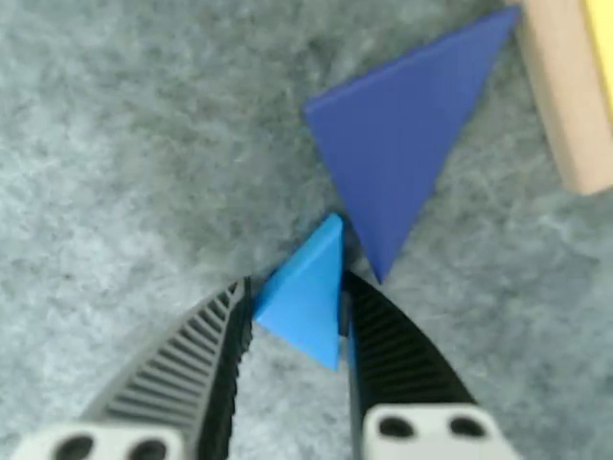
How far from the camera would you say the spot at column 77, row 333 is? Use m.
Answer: Depth: 0.131m.
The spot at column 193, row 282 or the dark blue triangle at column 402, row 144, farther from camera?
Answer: The spot at column 193, row 282 is further.
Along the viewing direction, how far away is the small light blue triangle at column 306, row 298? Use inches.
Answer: The camera is 4.5in from the small light blue triangle at column 306, row 298.
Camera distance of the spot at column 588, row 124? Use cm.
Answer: Approximately 9.4cm.
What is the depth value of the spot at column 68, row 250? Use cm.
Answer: 12.0cm from the camera.
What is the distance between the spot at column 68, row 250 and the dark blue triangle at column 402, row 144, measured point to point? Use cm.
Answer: About 9.3cm apart.
